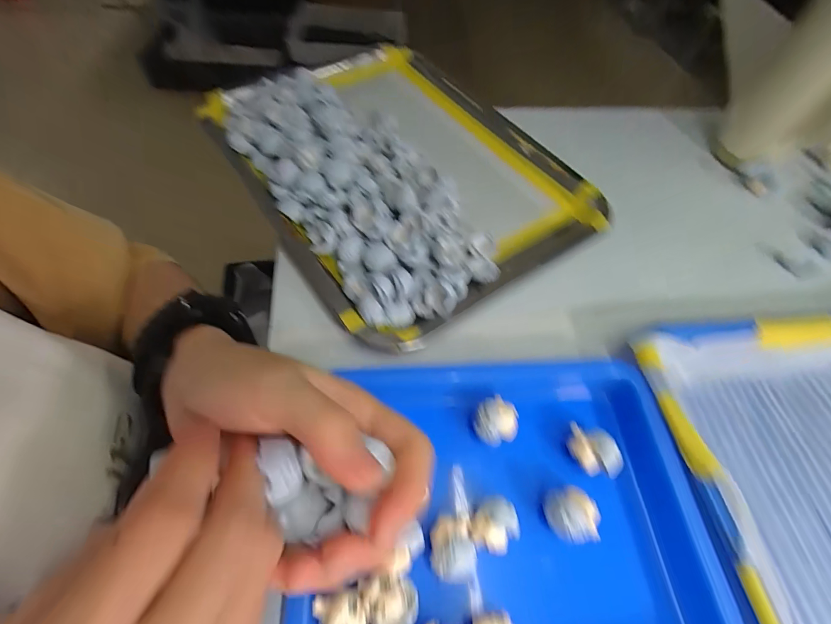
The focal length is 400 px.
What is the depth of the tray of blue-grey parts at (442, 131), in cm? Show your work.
Edges: (244, 88), (415, 351)
Actual size ≈ 29.0 cm
Apparent size = √((415 − 244)² + (351 − 88)²) = 314 px
Depth = focal length × actual size / apparent size = 400 × 29.0 / 314 = 36.9 cm
